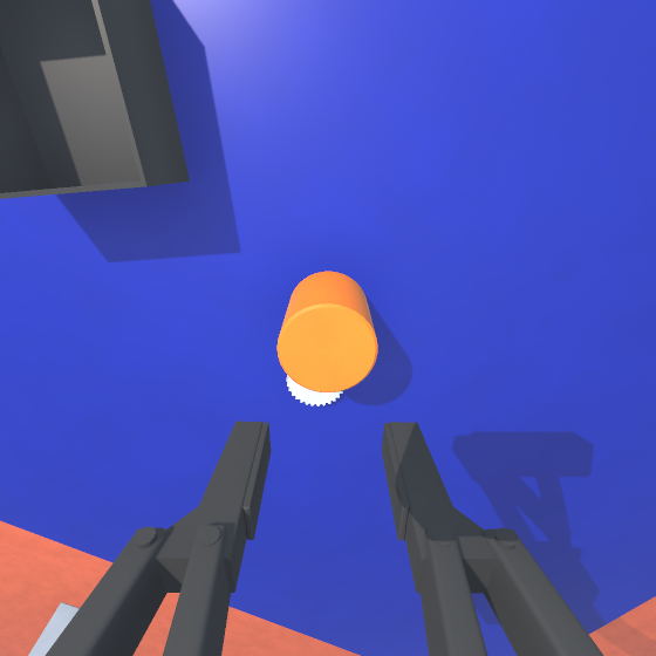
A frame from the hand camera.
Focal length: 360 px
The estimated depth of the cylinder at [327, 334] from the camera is 0.189 m.
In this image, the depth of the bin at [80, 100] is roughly 0.198 m.
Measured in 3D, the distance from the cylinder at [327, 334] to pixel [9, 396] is 0.272 m.
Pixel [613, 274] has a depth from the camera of 0.239 m.
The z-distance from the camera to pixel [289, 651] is 1.557 m.
